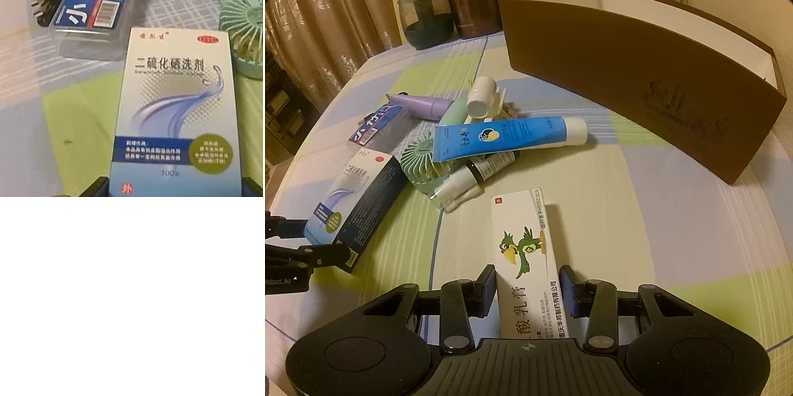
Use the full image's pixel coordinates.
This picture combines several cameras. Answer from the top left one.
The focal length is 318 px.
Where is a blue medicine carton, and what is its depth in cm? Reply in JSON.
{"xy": [177, 114], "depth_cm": 16.0}
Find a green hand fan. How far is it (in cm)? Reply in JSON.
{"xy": [259, 37], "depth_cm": 20.8}
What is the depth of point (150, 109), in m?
0.161
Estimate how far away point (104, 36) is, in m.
0.212
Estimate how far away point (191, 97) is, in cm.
16.5
